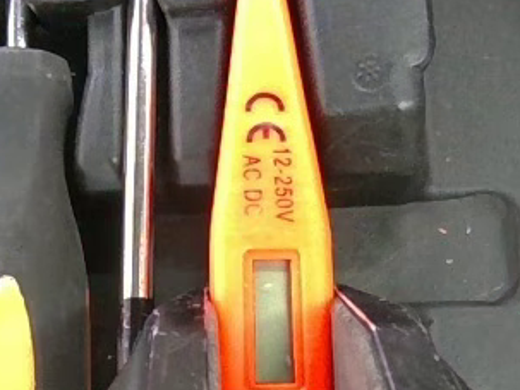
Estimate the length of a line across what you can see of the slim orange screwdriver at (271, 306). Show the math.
True size ≈ 1.6 cm
Edges: (212, 309), (332, 304)
Apparent size = √((332 − 212)² + (309 − 304)²) = 120 px
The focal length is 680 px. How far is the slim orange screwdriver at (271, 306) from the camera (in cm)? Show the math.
Depth = focal length × true size ÷ apparent size = 680 × 1.6 ÷ 120 = 9.1 cm
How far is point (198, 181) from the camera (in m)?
0.10
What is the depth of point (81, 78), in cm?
11.0
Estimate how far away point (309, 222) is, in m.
0.09
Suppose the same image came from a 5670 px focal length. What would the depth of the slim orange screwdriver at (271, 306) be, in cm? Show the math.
Depth = focal length × true size ÷ apparent size = 5670 × 1.6 ÷ 120 = 75.6 cm
